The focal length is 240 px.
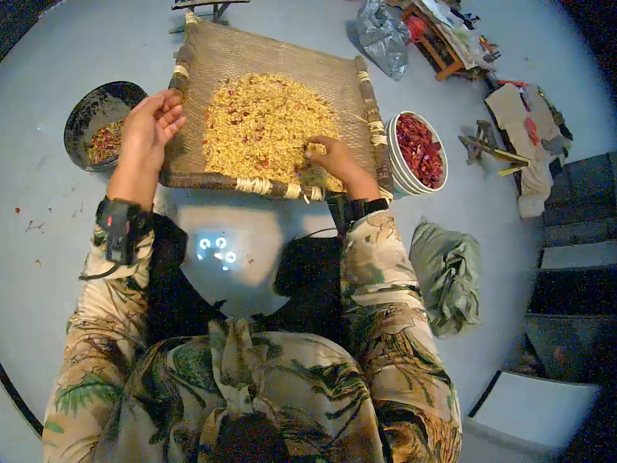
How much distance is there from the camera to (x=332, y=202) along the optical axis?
436 mm

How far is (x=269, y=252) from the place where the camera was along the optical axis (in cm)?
82.5

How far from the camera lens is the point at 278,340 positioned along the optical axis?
0.266m

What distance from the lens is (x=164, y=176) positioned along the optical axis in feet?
1.285

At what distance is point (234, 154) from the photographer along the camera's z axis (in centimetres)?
51.2

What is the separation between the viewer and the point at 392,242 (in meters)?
0.358

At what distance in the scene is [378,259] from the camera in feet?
1.156

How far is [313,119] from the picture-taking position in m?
0.586

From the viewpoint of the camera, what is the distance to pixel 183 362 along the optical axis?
0.190m
